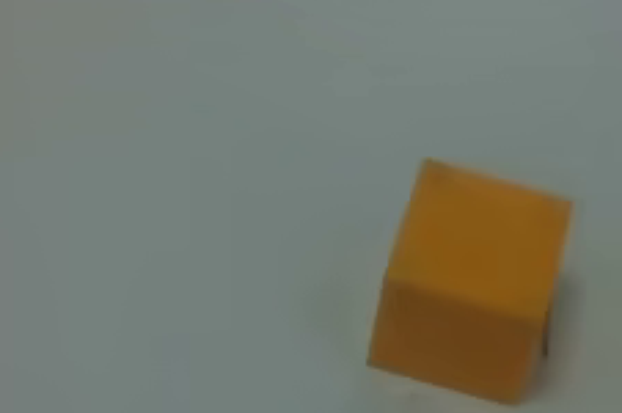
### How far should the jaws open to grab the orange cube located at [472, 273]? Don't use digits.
Four centimetres.

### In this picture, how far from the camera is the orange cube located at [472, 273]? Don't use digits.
Forty centimetres.

